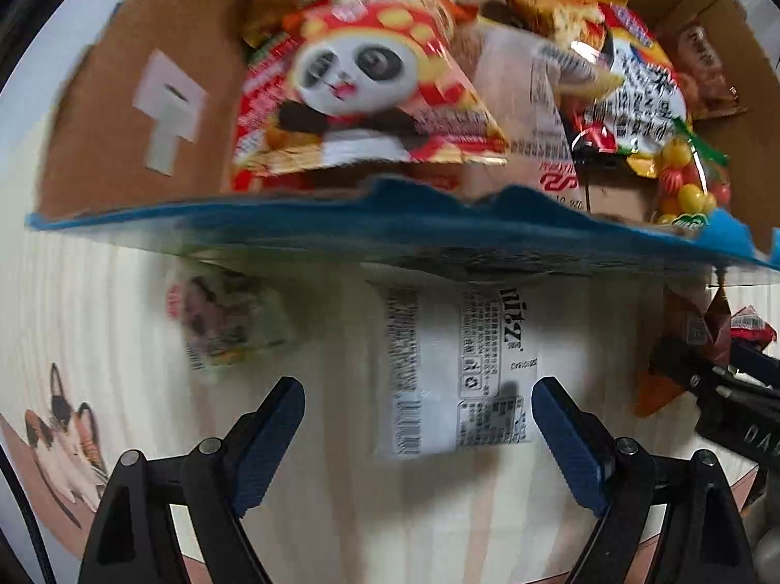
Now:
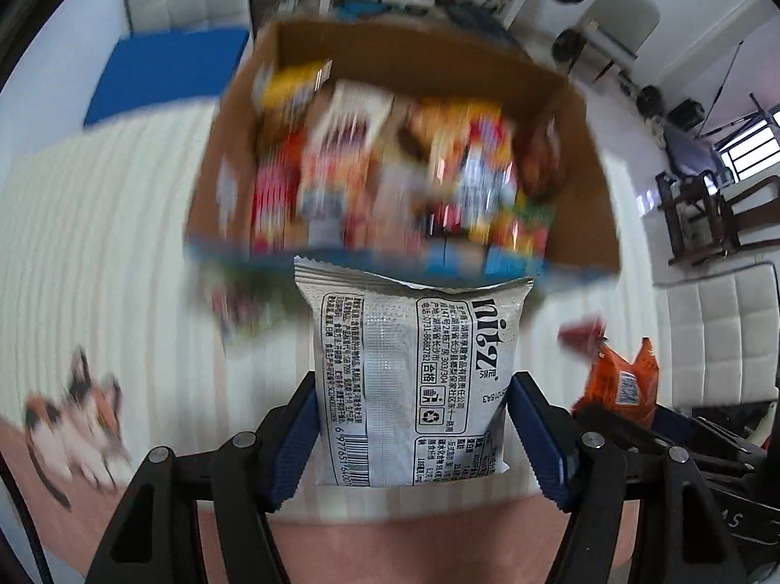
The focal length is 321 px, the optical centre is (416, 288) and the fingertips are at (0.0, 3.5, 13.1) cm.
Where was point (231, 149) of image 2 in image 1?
[182, 37]
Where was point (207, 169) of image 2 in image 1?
[104, 64]
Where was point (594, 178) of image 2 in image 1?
[779, 110]
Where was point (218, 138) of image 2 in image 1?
[139, 17]
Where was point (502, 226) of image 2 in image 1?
[678, 158]
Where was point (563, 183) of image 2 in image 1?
[732, 113]
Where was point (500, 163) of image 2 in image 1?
[657, 62]
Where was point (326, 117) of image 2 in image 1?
out of view
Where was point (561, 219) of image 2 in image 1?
[736, 168]
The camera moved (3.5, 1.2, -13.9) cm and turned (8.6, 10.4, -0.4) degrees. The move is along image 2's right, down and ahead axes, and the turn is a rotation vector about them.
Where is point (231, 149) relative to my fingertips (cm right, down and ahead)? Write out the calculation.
Same point in image 1: (182, 37)
Lens distortion: too large to triangulate
Depth by eye ~ 20.7 cm
Right of the camera ~ -14.7 cm
Down from the camera ~ -11.1 cm
From the fingertips = (right, down, depth) - fingertips = (-14.7, -11.1, 20.7) - (0.0, 3.5, 13.1) = (-14.7, -14.6, 7.6) cm
Between the fingers? no
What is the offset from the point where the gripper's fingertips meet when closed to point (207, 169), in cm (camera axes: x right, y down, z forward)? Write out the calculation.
Same point in image 1: (104, 64)
Lens distortion: too large to triangulate
Depth by eye ~ 17.4 cm
Right of the camera ~ -14.3 cm
Down from the camera ~ -8.2 cm
From the fingertips = (right, down, depth) - fingertips = (-14.3, -8.2, 17.4) - (0.0, 3.5, 13.1) = (-14.3, -11.7, 4.3) cm
Between the fingers? no
